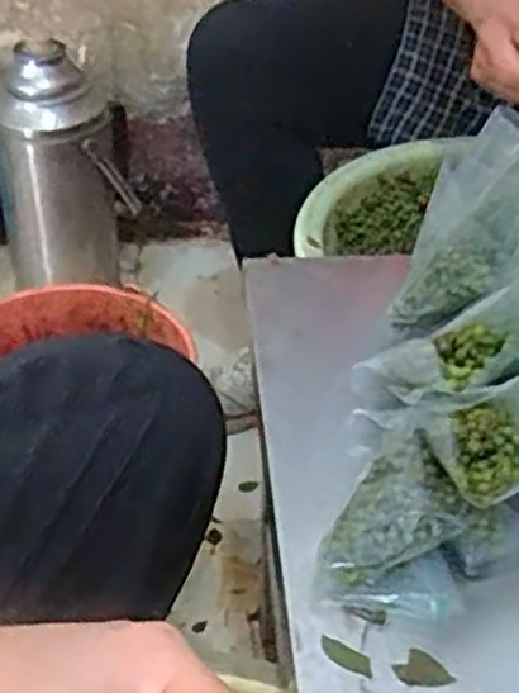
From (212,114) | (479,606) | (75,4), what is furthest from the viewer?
(75,4)

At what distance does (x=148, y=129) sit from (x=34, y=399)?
90.4 cm

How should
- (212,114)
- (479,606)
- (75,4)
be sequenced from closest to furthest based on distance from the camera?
(479,606) < (212,114) < (75,4)

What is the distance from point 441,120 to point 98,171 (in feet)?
1.406

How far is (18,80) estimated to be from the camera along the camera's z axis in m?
1.129

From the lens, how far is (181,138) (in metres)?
1.357

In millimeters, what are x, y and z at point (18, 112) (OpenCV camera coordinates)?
(-283, -273, 1132)

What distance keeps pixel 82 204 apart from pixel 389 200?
1.412 feet

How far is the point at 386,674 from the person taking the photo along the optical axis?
1.426 ft

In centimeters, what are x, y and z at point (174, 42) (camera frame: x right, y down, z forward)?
(-11.4, -39.9, 128.7)

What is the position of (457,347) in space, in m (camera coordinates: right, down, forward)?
(0.104, 0.001, 0.510)

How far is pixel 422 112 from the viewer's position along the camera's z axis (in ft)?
3.286

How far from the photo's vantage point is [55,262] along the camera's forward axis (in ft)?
4.003

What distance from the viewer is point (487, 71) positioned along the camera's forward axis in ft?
2.513

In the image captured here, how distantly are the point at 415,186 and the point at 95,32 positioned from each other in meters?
0.573

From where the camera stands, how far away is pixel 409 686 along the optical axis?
43.1cm

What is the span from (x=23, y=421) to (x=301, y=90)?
55.8 centimetres

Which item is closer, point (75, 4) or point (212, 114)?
point (212, 114)

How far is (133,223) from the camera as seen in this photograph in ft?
4.706

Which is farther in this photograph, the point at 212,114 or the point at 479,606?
the point at 212,114

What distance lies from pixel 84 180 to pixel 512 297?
0.792 meters

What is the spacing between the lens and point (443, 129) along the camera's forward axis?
1006mm
